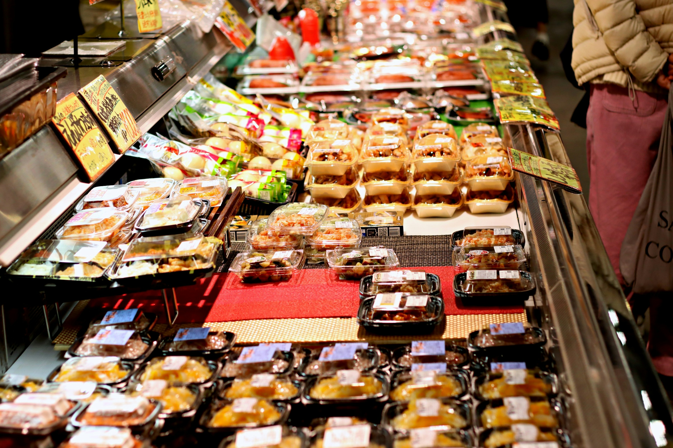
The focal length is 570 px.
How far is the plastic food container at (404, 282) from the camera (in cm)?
199.8
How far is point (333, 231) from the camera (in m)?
2.387
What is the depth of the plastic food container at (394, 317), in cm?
184.3
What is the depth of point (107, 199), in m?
2.234
